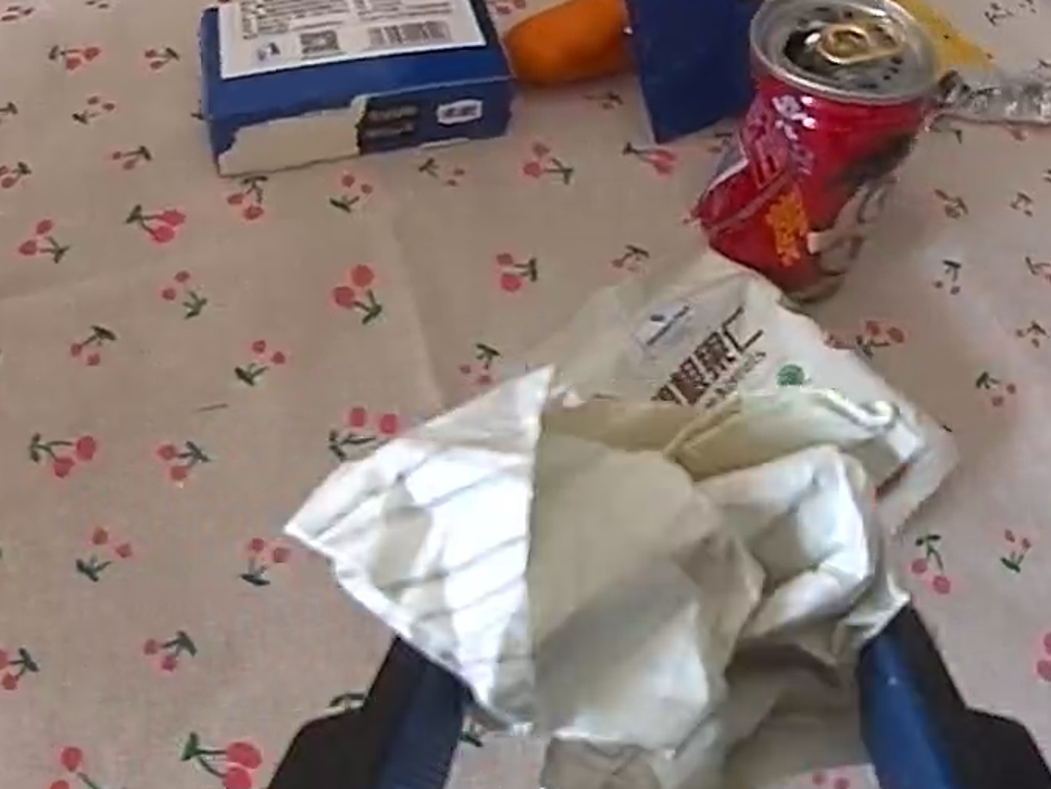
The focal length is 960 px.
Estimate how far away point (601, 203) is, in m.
0.28
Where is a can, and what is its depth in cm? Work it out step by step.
Position in the image: (842, 60)
Edges: (752, 100), (896, 178)
Size in pixels = √((896 - 752)² + (178 - 100)²) = 164 px
Actual size ≈ 4.1 cm
Depth = focal length × actual size / size in pixels = 960 × 4.1 / 164 = 24.0 cm
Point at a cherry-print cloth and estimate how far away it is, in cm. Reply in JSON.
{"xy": [2, 382], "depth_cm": 20.6}
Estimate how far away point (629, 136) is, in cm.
30.0
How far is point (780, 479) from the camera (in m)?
0.11
